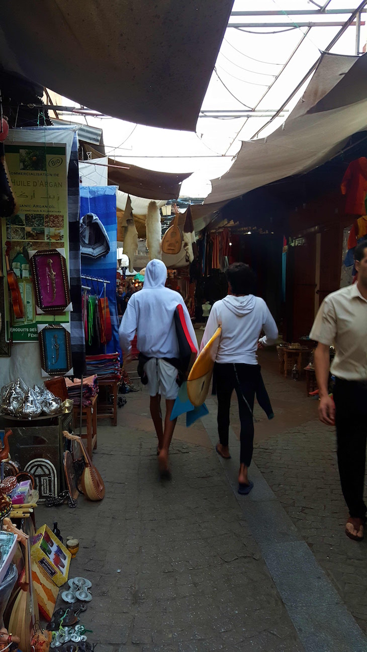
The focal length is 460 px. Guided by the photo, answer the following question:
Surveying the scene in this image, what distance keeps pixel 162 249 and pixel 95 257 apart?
4711 millimetres

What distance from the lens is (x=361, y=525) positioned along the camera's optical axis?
3.19 metres

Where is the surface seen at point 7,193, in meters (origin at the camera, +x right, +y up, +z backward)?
(-1.19, 0.90, -3.15)

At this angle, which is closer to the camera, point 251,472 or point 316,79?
point 316,79

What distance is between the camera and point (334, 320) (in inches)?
117

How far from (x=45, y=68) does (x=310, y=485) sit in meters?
3.85

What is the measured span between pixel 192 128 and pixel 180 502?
303 cm

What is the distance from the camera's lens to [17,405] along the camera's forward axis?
139 inches

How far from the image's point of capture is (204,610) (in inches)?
98.8

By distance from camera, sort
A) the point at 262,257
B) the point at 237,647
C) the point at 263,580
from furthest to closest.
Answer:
the point at 262,257
the point at 263,580
the point at 237,647

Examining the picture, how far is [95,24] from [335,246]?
583 cm

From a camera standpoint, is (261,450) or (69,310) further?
(261,450)

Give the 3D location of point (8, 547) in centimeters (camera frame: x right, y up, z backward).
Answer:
(-70, -88, -185)

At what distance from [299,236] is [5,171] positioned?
7.38 metres

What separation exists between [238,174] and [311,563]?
513 centimetres

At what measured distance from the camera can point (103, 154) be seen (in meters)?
6.80

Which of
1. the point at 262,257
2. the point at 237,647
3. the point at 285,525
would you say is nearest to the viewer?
the point at 237,647

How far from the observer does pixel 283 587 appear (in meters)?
2.71

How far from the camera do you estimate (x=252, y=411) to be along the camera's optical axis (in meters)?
4.01

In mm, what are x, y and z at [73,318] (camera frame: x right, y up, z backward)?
(-879, 62, -3699)

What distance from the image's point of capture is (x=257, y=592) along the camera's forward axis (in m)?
2.67

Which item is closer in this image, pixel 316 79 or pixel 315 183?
pixel 316 79

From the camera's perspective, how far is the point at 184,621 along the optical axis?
2.43 metres
